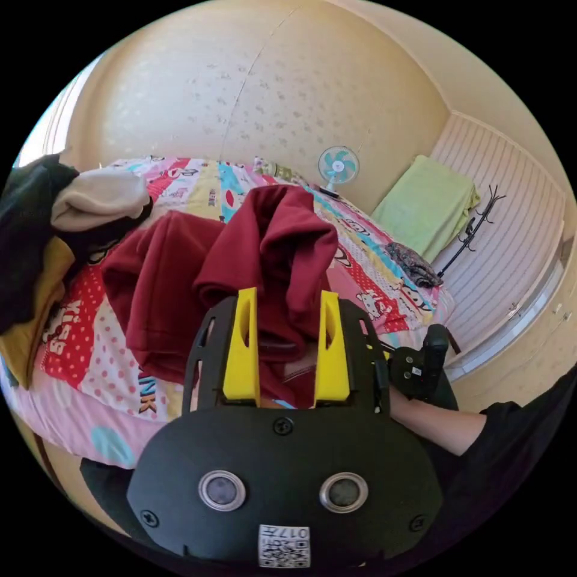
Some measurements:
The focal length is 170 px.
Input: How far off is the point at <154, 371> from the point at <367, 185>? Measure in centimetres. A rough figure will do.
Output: ~277 centimetres
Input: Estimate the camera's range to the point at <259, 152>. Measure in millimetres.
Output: ~1330 millimetres
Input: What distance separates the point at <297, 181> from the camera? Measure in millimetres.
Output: ~1440 millimetres
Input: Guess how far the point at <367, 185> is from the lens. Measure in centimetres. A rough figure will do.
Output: ~199 centimetres
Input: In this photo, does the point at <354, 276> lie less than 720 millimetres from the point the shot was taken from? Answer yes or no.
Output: yes
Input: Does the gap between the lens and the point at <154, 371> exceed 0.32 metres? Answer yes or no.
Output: no
